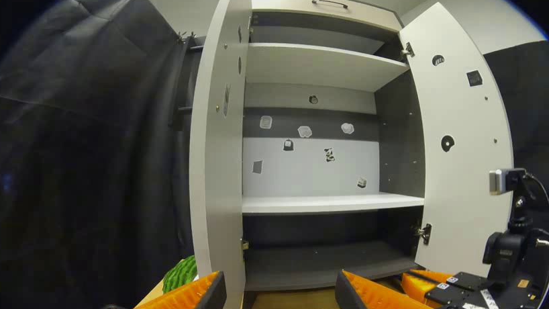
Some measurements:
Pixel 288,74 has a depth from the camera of 25.3 in.
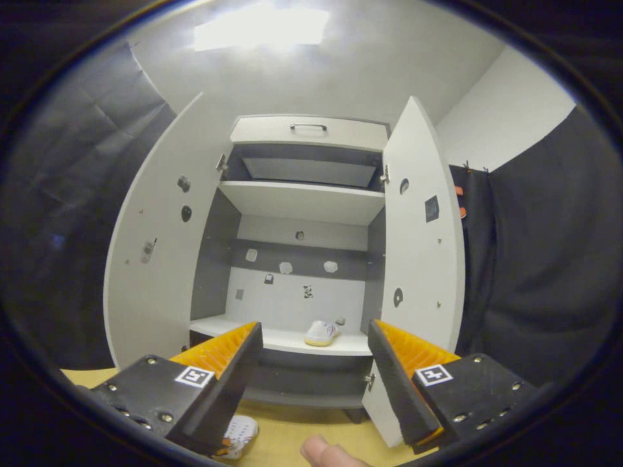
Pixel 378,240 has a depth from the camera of 23.8 in.
